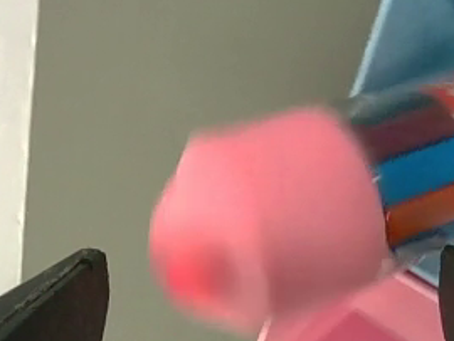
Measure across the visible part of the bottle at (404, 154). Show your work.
Physical size ≈ 3.9 cm
Edge pixels: (388, 90), (429, 252)
Size in pixels = √((429 - 388)² + (252 - 90)²) = 167 px
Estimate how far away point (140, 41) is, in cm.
31.0
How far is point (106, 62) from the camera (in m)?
0.328
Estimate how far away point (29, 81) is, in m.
0.372
